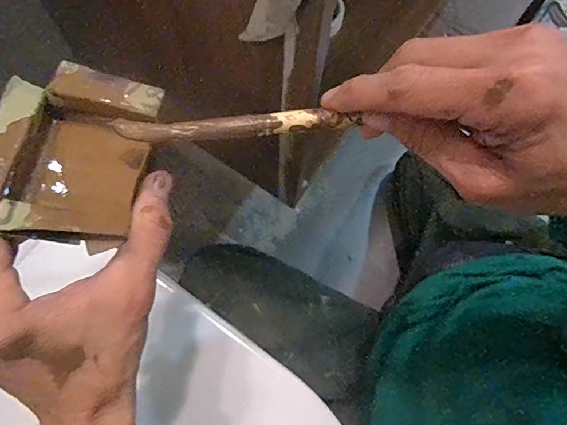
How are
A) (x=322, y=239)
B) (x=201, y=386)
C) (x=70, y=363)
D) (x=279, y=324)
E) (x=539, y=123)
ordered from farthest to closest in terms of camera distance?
(x=322, y=239) → (x=279, y=324) → (x=201, y=386) → (x=70, y=363) → (x=539, y=123)

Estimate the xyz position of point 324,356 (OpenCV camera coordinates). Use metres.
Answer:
(0.049, 0.176, 0.564)

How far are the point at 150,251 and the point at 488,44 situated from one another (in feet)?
0.575

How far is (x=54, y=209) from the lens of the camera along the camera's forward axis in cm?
20.1

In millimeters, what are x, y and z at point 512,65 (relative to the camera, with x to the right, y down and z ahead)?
(85, -55, 165)

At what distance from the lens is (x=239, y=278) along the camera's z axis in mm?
663

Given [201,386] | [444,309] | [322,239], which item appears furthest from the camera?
[322,239]

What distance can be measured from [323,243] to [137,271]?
684 millimetres

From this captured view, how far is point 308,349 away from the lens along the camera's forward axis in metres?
0.569

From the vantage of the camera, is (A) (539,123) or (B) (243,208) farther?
(B) (243,208)

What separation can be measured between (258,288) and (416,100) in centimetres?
49.5

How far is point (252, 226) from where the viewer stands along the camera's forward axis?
90.1 cm

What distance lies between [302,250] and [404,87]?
2.326ft

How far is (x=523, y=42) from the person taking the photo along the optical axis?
17.4 centimetres

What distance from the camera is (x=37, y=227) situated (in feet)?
0.631

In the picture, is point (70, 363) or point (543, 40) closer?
point (543, 40)

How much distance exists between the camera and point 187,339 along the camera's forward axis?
39.7 cm

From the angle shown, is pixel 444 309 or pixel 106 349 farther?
pixel 444 309

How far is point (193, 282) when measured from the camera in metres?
0.683

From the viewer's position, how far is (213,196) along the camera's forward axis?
916mm

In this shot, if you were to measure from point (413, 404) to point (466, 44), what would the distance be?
0.343 meters

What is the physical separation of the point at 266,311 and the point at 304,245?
0.915 feet

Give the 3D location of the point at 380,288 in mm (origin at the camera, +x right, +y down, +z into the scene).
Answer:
(180, 141, 856)
